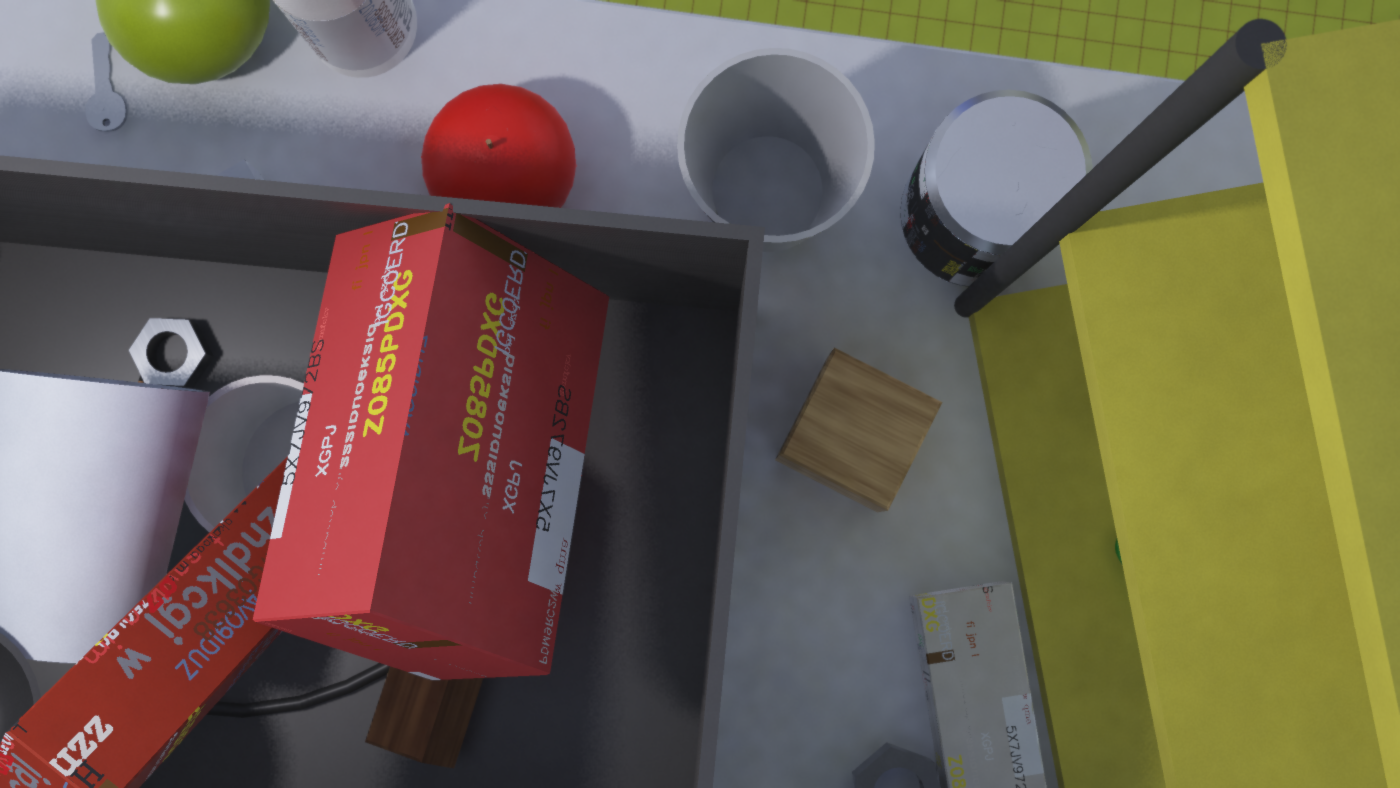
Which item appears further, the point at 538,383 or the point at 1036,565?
the point at 1036,565

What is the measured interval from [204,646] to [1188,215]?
0.393 meters

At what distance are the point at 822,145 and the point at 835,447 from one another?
0.149m

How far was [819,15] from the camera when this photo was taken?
1.818 m

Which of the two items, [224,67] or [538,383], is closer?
[538,383]

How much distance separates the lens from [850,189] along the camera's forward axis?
2.702ft

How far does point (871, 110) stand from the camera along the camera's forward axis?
0.918 m

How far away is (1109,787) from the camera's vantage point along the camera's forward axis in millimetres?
874

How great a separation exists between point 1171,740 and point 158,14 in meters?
0.550

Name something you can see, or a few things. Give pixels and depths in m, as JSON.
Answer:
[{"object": "block", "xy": [423, 717], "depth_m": 0.844}, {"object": "cup", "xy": [87, 502], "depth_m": 0.727}]

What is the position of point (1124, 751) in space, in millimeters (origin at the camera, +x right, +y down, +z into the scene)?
(202, 171, 875)

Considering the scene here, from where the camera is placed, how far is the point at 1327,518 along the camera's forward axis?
65.2 cm

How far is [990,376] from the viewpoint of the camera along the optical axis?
2.918 feet

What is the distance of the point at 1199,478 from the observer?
0.653 meters

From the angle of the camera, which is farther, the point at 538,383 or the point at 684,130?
the point at 684,130

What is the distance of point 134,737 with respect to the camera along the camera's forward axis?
64.9 centimetres

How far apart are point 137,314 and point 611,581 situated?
269 mm

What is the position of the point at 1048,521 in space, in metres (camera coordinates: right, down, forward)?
(0.168, 0.061, 0.884)
